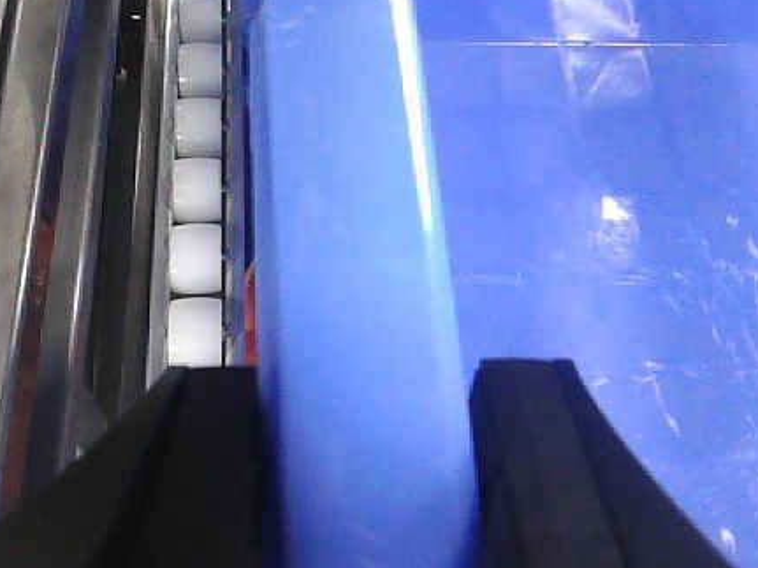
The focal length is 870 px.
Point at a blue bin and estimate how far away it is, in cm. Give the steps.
Location: (340, 131)
Endpoints: (255, 214), (437, 192)
Apparent size = sqrt((437 - 255)**2 + (214 - 192)**2) = 183 px
True size ~ 2.1 cm
Distance = focal length * true size / apparent size = 870 * 2.1 / 183 = 10.0 cm
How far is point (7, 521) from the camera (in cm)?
7.4
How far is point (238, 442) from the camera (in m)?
0.089
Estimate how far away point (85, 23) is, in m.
0.463
